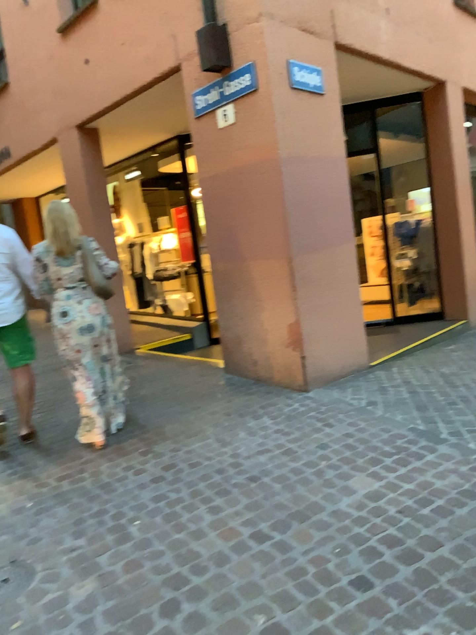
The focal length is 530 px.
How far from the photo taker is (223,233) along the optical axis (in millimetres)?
4457

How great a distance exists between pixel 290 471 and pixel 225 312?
1.99 metres

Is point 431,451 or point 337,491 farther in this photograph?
point 431,451

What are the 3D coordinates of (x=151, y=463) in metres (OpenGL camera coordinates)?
(-0.51, -0.91, -3.13)

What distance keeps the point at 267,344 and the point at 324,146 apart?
177 centimetres

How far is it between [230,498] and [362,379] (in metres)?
2.13

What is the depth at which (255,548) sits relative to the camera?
219 cm

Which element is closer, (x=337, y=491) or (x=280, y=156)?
(x=337, y=491)

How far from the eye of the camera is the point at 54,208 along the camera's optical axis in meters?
3.53

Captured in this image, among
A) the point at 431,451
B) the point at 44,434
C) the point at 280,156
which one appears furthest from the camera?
the point at 280,156

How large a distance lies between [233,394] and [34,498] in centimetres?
178

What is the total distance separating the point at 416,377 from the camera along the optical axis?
4324 mm

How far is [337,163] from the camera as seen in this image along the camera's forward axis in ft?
15.1

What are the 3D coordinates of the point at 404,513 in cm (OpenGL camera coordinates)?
(73, -89, -231)

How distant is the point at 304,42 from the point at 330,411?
308cm

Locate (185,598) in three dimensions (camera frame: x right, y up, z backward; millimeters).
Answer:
(-188, -1059, -1952)

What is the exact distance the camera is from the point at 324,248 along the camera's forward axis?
4508 mm

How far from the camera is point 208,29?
4.06m

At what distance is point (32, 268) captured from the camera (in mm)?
3578

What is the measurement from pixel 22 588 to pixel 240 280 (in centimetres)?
282

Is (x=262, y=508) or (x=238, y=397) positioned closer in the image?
(x=262, y=508)

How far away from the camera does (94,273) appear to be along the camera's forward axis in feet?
11.8

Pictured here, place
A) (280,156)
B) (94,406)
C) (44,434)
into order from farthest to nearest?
(280,156) → (44,434) → (94,406)
